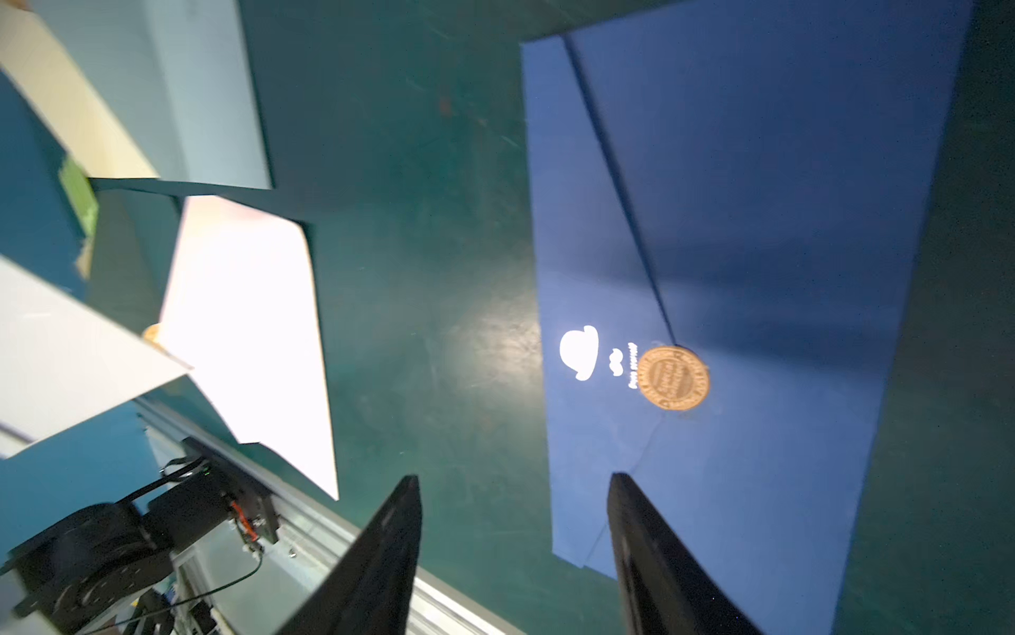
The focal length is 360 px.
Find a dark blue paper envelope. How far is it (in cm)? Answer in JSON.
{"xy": [735, 128], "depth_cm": 10.6}
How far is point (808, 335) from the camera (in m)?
0.110
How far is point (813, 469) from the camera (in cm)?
12.0
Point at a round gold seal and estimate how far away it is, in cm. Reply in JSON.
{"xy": [671, 369], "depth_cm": 13.4}
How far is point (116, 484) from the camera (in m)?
0.590
